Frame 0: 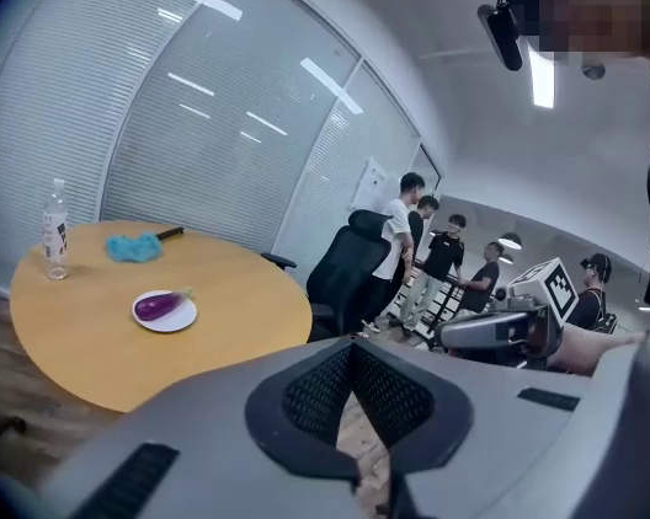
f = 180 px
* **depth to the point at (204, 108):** 74.7 cm
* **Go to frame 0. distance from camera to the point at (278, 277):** 88.5 cm
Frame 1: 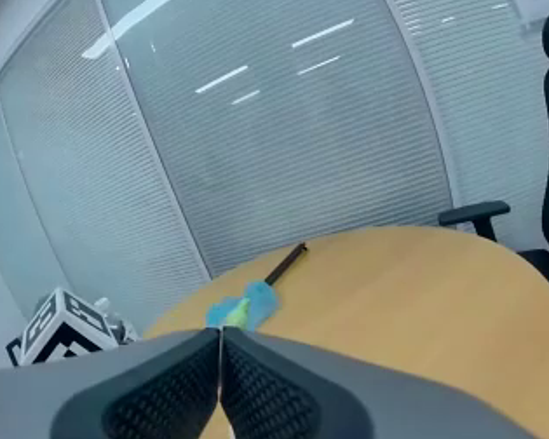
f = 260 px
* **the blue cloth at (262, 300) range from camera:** 68.2 cm
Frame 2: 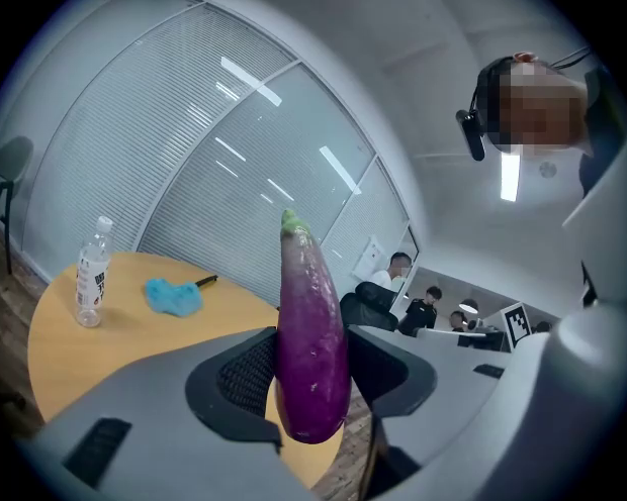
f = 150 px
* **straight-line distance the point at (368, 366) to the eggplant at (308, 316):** 4.4 cm
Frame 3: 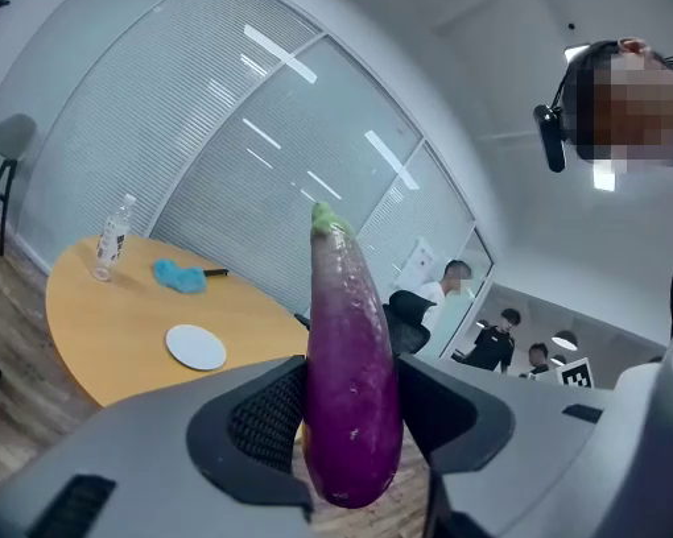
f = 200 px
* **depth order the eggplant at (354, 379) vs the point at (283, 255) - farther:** the point at (283, 255)
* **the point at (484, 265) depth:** 227.2 cm
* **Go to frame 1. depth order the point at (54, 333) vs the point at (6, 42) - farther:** the point at (6, 42)
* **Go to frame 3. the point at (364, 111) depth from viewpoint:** 117.5 cm
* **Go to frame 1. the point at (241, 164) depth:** 104.4 cm
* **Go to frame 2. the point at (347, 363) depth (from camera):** 7.9 cm
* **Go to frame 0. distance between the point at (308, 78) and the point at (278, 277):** 129.0 cm
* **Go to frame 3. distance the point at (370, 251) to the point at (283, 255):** 63.4 cm
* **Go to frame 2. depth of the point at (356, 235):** 147.1 cm
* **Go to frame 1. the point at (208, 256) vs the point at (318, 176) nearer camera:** the point at (318, 176)
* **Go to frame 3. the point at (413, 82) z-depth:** 124.4 cm
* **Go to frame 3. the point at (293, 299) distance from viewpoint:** 134.0 cm
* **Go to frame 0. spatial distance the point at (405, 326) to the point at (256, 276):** 235.0 cm
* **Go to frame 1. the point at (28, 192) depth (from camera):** 131.0 cm
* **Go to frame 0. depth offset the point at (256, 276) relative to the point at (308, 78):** -12.1 cm
